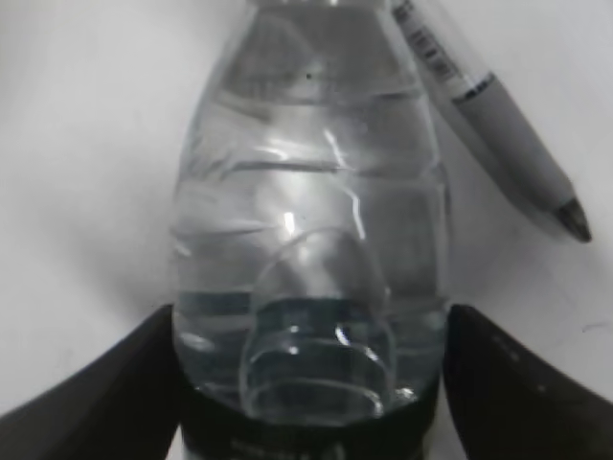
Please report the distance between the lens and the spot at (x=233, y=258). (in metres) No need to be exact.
0.12 m

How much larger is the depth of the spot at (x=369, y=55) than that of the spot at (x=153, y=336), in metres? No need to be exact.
0.02 m

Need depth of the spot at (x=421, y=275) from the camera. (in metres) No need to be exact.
0.13 m

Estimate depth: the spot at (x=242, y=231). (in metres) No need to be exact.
0.12 m

